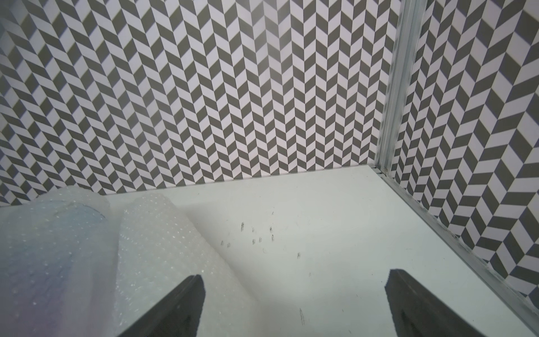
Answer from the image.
Operator: Please tell me the depth of the wrap at (x=163, y=233) as seen from the camera.
Robot: 22.1 cm
Operator: You're trying to reach the wrap at (x=163, y=233). Move left or right?
Robot: left
